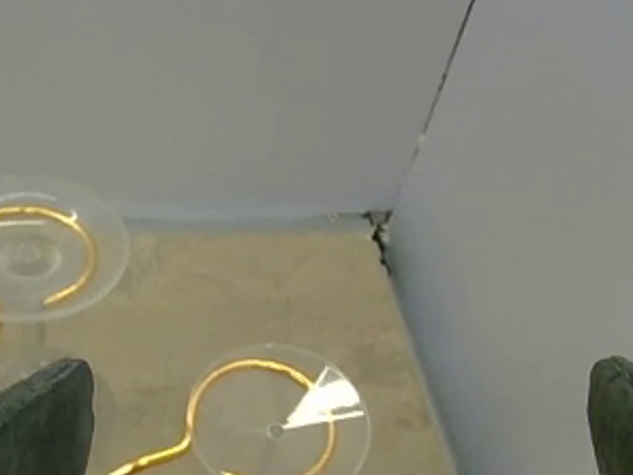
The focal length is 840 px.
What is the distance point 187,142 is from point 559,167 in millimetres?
311

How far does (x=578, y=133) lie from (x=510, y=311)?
0.145 m

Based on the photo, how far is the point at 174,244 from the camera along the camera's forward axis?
723 millimetres

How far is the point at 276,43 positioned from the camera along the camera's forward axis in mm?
660

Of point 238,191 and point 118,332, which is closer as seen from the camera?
point 118,332

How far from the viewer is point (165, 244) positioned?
0.722m

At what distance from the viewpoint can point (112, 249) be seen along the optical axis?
301 mm

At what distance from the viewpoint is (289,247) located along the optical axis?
749 mm

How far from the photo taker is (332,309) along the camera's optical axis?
2.326ft

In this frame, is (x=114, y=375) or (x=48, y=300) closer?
(x=48, y=300)

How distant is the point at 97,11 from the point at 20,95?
0.298 ft

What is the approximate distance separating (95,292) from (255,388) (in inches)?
2.51

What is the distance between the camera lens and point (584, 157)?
52.3cm

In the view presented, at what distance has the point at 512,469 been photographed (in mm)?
600

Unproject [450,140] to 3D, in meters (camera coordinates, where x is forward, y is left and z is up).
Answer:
(0.702, -0.111, 0.080)

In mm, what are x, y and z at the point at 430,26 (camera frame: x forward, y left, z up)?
(681, -92, 168)
